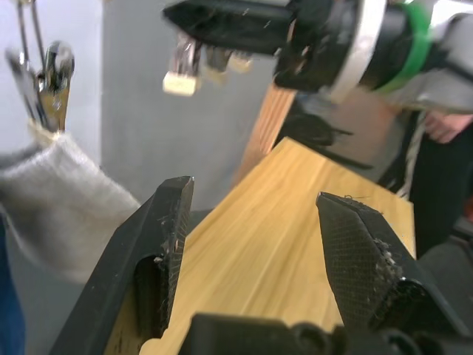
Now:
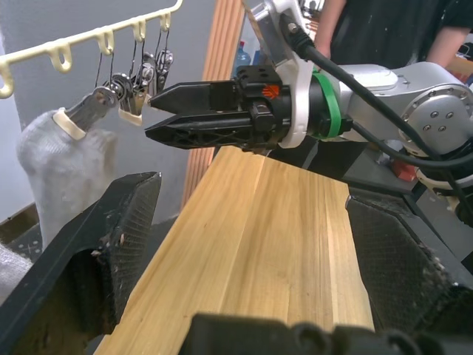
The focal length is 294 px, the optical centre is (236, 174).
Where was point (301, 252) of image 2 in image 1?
hidden
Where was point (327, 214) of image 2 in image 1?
hidden
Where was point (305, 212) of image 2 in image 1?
hidden
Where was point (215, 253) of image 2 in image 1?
[258, 238]
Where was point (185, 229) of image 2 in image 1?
[233, 208]
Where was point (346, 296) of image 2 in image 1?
hidden
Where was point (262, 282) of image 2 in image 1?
[301, 278]
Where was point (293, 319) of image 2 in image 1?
[328, 323]
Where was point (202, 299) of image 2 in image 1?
[236, 279]
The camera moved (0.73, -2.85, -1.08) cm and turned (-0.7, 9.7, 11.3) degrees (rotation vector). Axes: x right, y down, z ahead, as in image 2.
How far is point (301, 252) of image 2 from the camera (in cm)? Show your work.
In image 1: hidden, so can't triangulate
Depth ≈ 41.2 cm
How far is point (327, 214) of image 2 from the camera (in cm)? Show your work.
In image 1: hidden, so can't triangulate
Depth ≈ 48.3 cm
